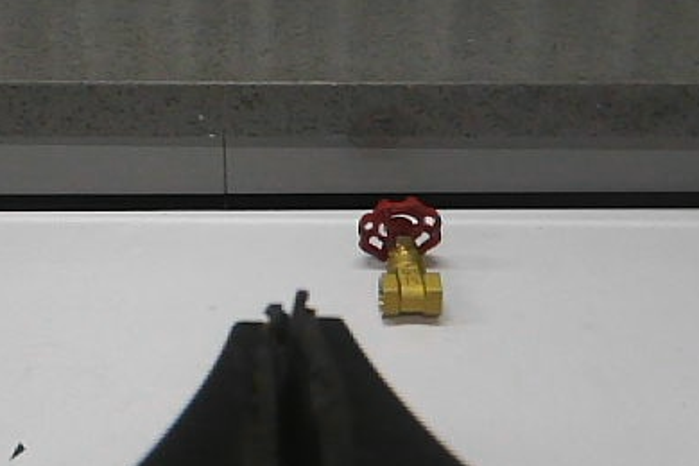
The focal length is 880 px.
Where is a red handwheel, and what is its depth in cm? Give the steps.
Location: (414, 219)
Opposite edges: (359, 233), (439, 223)
Apparent span = sqrt((439 - 359)**2 + (233 - 223)**2) = 81 px
True span ~ 5.0 cm
Depth = focal length * true span / apparent span = 880 * 5.0 / 81 = 54.3 cm
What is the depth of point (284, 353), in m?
0.117
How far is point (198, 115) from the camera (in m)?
0.592
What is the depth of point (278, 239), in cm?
58.9
